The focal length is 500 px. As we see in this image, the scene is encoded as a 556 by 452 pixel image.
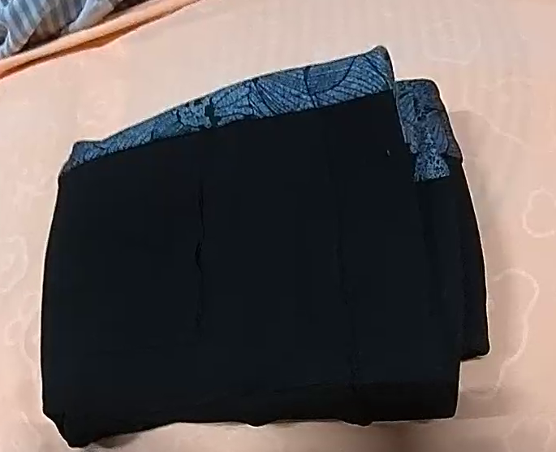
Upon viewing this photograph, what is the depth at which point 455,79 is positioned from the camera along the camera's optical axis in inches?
13.14

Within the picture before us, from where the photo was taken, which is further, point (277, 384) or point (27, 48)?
point (27, 48)

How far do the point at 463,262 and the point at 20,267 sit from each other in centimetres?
33.5

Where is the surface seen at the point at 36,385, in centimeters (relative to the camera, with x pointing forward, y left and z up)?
(33.9, 18.8, -11.3)

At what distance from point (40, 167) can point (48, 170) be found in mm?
11

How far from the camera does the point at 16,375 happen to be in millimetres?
344

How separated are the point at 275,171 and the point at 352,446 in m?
0.165

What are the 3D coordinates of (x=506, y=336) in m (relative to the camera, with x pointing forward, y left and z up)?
(0.265, -0.133, -0.061)

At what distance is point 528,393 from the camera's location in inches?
9.94

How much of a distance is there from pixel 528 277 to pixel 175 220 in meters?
0.208

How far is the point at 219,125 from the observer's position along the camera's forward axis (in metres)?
0.280

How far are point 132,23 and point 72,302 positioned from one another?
28.6 centimetres

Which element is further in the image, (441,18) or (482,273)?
(441,18)

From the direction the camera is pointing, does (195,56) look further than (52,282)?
Yes

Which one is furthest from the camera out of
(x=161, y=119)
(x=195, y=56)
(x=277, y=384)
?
(x=195, y=56)

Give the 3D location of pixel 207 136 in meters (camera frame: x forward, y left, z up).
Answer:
(0.281, 0.040, 0.051)

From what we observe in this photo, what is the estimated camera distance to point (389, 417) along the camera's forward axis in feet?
0.702

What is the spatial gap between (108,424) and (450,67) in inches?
13.25

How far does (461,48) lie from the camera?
344 mm

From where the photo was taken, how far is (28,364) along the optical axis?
1.132 ft

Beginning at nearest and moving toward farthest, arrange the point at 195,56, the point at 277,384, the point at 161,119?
the point at 277,384 < the point at 161,119 < the point at 195,56

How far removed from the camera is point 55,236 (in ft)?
1.028

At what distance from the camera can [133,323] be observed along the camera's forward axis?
0.271m
